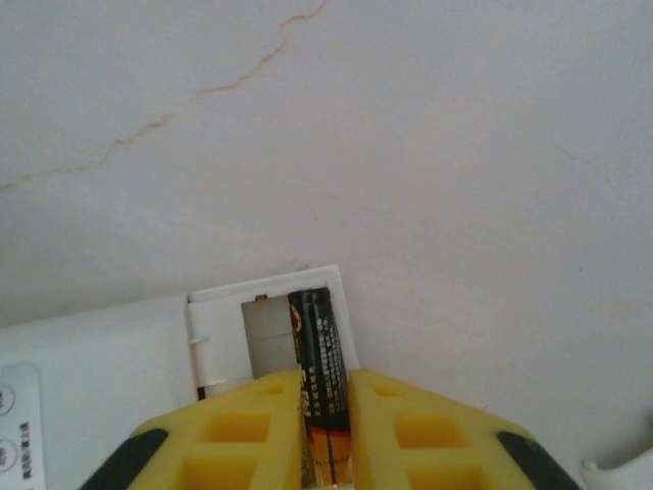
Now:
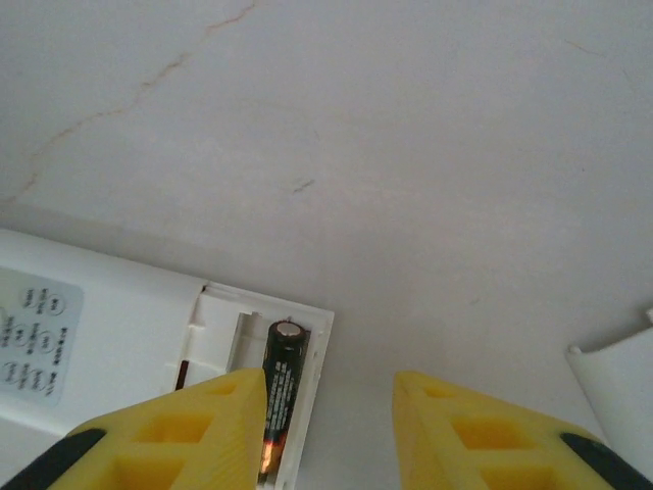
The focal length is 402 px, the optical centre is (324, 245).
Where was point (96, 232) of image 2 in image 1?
[31, 312]
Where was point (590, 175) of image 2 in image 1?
[588, 274]
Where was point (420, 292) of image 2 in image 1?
hidden
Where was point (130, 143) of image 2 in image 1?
[91, 207]
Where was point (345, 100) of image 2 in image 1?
[345, 181]
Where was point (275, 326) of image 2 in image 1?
moved
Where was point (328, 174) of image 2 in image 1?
[324, 258]
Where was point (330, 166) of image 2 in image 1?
[327, 250]
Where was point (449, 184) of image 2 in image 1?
[453, 276]
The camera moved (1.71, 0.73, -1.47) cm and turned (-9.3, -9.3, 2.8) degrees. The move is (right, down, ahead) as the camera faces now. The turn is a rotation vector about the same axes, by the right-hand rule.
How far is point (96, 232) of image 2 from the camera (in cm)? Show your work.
Match in image 1: (31, 312)
Lens distortion: small
With the camera's turn undone = (31, 312) rotated by (9.3, 9.3, -2.8) degrees = (126, 254)
Disparity in x = 126 - 96 = 30 px
Pixels from centre = 126 - 324 = -198 px
Depth = (focal length * move right - pixels from centre * move ahead) / disparity = (402 * 1.71 - (-198) * (-1.47)) / 30 = (687.42 - 291.06) / 30 = 396.36 / 30 = 13.2 cm
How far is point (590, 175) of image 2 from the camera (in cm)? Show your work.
Match in image 1: (588, 274)
Lens distortion: small
With the camera's turn undone = (588, 274) rotated by (9.3, 9.3, -2.8) degrees = (695, 191)
Disparity in x = 695 - 590 = 105 px
Pixels from centre = 695 - 324 = 371 px
Depth = (focal length * move right - pixels from centre * move ahead) / disparity = (402 * 1.71 - 371 * (-1.47)) / 105 = (687.42 - (-545.37)) / 105 = 1232.79 / 105 = 11.7 cm
